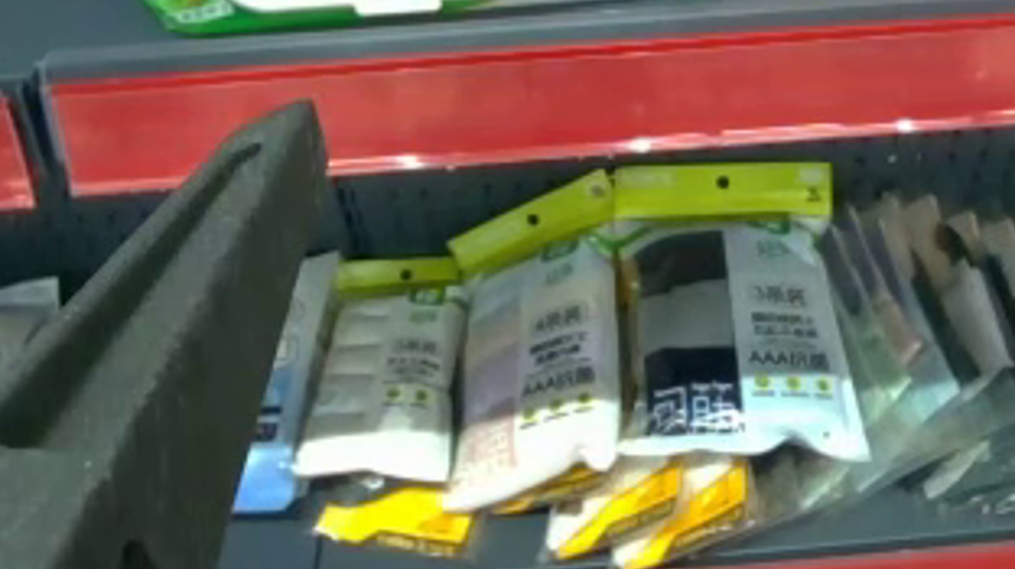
> Would you mind estimating how wide the white pack seen at (378, 430) is?
a) 0.202 m
b) 0.130 m
c) 0.084 m
d) 0.313 m
c) 0.084 m
> Distance of the white pack seen at (378, 430) from the lens?
a) 0.680 m
b) 1.368 m
c) 2.754 m
a) 0.680 m
